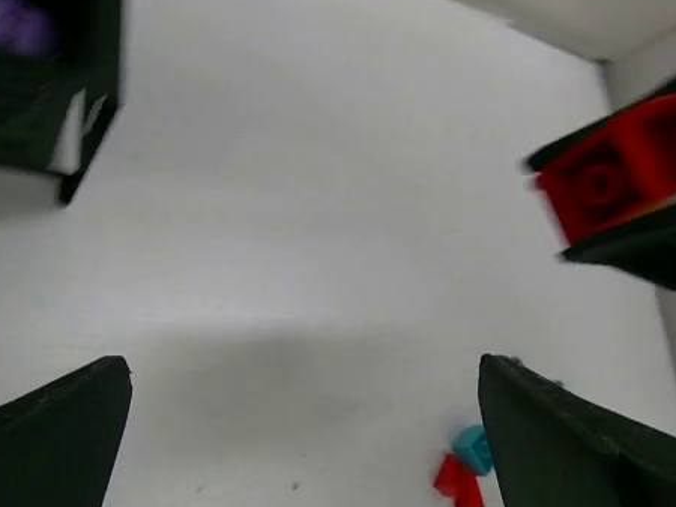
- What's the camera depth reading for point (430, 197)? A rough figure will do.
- Approximately 57 cm.
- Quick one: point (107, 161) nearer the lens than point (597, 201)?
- Nope.
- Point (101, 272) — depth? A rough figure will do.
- Approximately 37 cm.
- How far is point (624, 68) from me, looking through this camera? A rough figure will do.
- Approximately 89 cm.
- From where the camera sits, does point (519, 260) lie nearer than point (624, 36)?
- Yep.
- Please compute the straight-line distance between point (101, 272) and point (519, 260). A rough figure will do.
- Approximately 42 cm.
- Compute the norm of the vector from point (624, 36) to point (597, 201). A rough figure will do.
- Approximately 76 cm.
